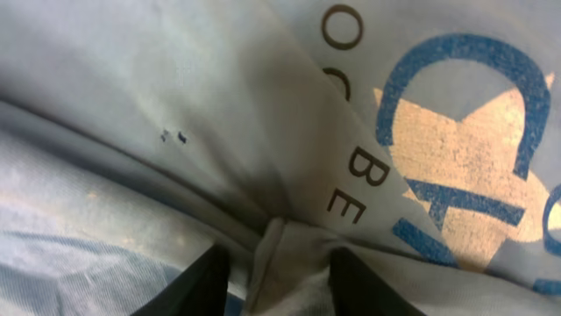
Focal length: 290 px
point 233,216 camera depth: 10.7 cm
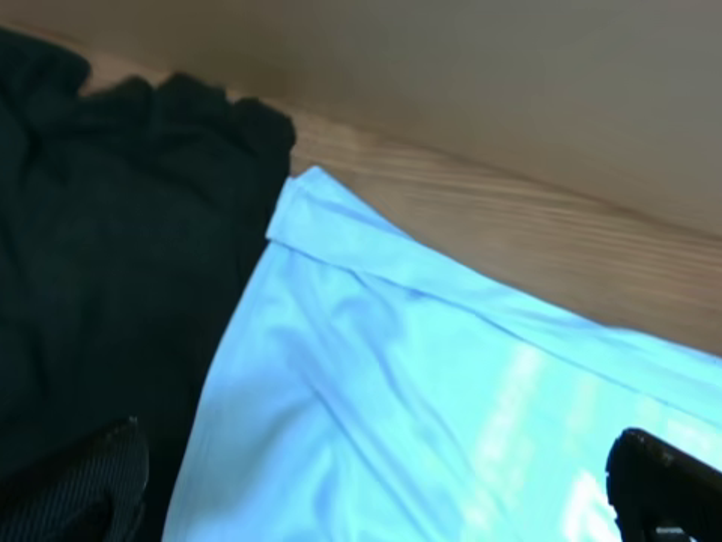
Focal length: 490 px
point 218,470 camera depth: 36.8 cm
